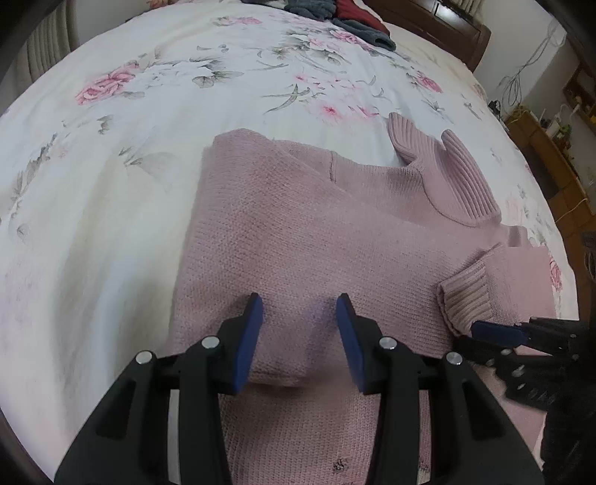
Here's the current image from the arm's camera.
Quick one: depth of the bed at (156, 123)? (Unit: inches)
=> It's 5.8 inches away.
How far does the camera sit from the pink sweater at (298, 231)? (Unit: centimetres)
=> 13.7 centimetres.
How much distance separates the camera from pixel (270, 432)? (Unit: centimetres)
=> Close to 8.7 centimetres.
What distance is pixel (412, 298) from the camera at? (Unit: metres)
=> 0.142 metres from the camera.
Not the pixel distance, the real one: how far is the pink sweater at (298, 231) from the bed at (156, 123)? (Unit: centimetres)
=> Estimated: 15.5 centimetres.
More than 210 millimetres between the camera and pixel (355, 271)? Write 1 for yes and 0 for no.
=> 0
